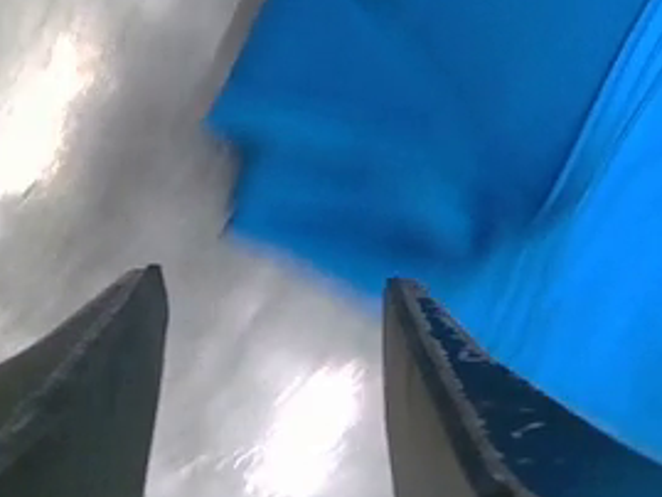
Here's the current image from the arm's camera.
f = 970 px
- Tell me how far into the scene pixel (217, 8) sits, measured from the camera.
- 22.5 centimetres or so.
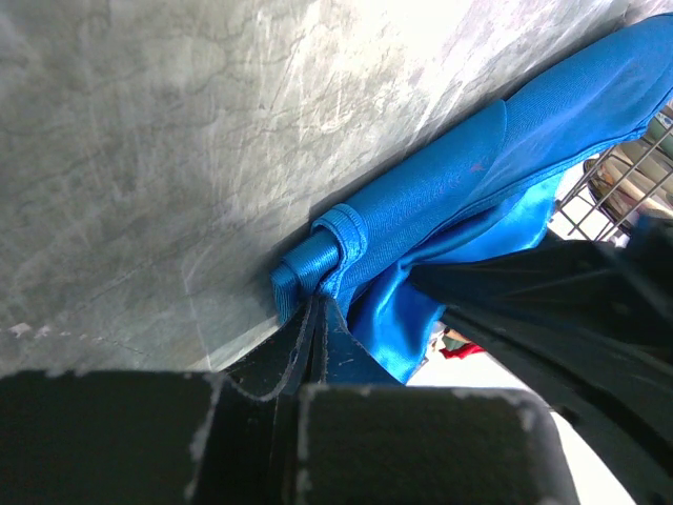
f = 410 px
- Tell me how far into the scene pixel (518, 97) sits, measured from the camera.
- 15.4 centimetres or so.
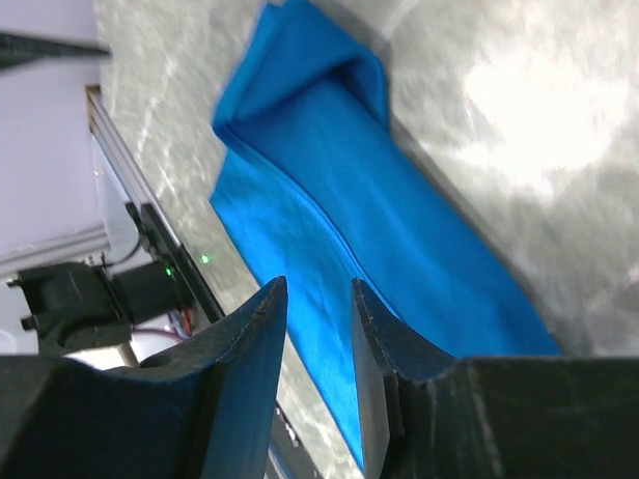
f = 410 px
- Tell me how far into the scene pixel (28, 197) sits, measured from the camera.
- 62.4 centimetres or so.
